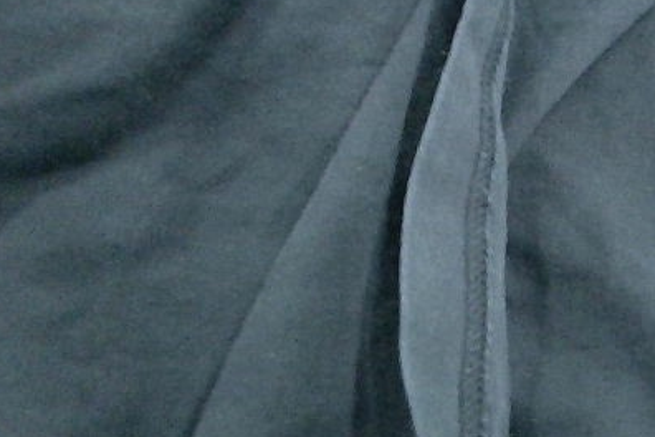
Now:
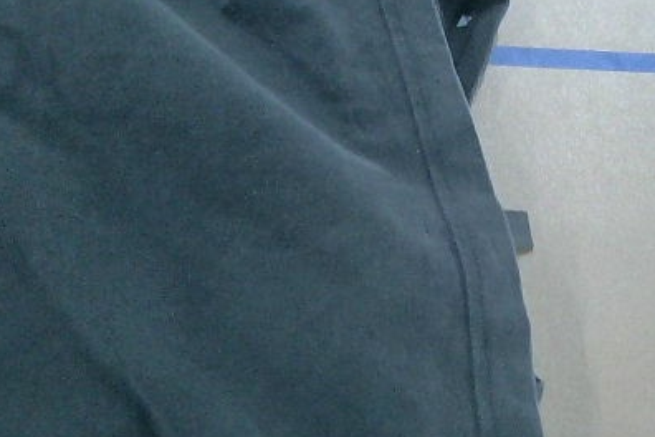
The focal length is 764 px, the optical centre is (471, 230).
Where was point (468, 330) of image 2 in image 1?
out of view
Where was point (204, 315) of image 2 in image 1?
out of view
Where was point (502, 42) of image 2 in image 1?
out of view
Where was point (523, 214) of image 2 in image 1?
out of view
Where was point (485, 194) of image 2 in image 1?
out of view
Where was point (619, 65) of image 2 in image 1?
out of view
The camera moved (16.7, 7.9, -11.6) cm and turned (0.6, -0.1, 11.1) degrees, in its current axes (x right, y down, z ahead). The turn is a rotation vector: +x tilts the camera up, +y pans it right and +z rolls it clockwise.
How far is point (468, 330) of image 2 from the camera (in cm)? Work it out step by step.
Match in image 1: out of view, so can't triangulate
Depth ~ 26.3 cm
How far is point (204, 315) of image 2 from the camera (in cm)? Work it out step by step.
Match in image 1: out of view, so can't triangulate
Depth ~ 26.1 cm
